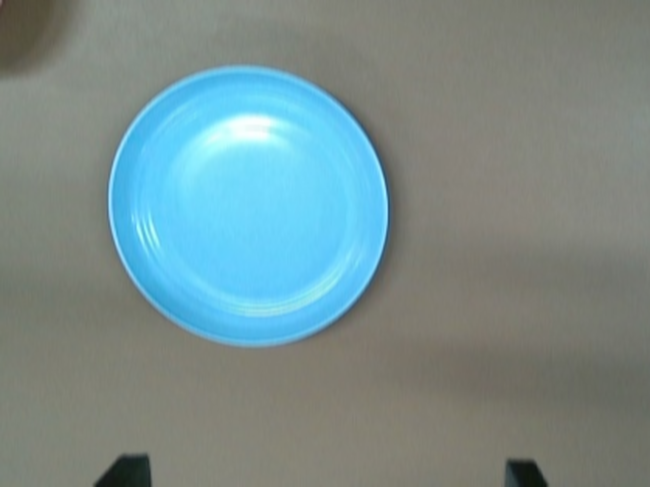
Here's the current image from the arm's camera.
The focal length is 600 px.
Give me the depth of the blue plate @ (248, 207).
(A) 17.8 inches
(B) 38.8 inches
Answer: (A)
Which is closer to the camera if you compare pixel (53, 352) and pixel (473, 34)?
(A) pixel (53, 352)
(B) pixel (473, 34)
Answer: (B)
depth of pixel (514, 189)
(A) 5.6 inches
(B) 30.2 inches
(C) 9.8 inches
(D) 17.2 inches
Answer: (D)
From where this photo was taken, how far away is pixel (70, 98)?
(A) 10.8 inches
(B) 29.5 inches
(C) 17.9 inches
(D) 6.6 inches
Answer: (C)
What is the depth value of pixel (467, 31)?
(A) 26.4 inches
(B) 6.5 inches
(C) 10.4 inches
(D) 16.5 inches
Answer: (D)
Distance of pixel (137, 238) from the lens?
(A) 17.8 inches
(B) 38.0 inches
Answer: (A)
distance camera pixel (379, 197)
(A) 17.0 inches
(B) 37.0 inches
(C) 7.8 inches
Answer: (A)
